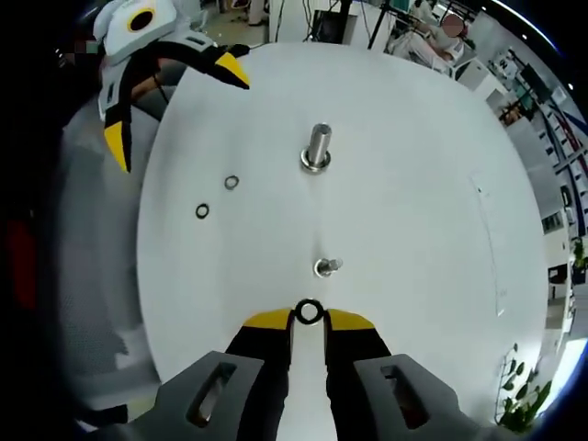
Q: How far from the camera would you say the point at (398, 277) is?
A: 8 in
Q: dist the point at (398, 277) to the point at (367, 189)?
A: 5 in
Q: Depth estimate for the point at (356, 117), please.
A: 11 in
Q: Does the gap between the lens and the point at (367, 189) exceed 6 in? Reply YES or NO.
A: YES
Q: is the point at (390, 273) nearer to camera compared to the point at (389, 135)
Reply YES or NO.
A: YES
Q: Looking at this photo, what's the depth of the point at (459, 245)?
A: 9 in
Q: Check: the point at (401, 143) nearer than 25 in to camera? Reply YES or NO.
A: YES
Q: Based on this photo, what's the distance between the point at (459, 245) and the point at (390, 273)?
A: 6 in
